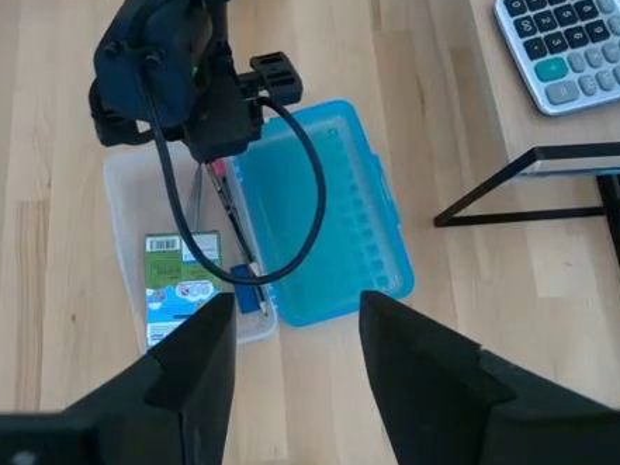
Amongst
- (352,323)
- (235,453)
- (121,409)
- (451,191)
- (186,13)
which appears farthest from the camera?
(451,191)

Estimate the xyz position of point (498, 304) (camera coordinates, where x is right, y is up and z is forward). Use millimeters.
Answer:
(199, -77, 509)

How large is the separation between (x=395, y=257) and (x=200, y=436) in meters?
0.420

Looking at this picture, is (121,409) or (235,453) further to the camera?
(235,453)

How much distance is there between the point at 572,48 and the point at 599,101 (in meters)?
0.051

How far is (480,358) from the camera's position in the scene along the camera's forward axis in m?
0.072

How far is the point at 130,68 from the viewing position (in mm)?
254

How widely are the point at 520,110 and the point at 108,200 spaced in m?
0.399

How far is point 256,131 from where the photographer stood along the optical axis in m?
0.344

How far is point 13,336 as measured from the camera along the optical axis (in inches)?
16.25

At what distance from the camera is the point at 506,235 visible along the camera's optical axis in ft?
1.744

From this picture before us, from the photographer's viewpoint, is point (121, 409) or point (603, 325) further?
point (603, 325)

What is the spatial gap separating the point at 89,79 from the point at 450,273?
46.1 cm

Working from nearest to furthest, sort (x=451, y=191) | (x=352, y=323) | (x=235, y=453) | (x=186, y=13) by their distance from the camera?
(x=186, y=13) < (x=235, y=453) < (x=352, y=323) < (x=451, y=191)

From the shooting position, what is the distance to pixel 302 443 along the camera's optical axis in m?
0.437

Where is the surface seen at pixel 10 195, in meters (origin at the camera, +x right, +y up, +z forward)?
(-0.319, 0.039, 0.447)

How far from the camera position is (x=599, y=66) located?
0.395 m

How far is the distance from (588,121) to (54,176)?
50.7 centimetres

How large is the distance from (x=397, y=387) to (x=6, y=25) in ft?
2.041

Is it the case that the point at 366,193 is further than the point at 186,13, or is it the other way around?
the point at 366,193

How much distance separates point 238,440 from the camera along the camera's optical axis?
0.427m

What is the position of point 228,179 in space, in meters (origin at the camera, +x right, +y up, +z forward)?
(-0.089, 0.057, 0.482)

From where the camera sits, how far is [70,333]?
0.423 metres
